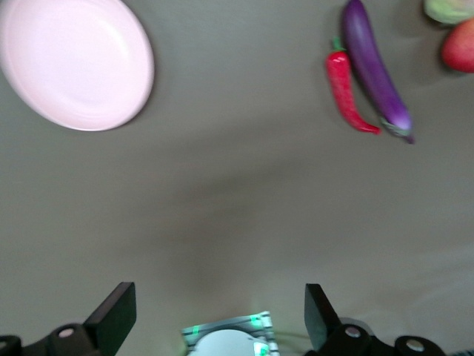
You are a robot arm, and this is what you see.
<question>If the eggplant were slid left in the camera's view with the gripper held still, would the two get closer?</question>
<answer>Yes</answer>
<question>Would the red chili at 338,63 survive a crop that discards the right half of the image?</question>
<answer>No</answer>
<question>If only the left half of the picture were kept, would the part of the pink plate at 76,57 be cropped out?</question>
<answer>No</answer>
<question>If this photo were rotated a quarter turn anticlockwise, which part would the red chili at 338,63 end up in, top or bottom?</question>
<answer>Top</answer>
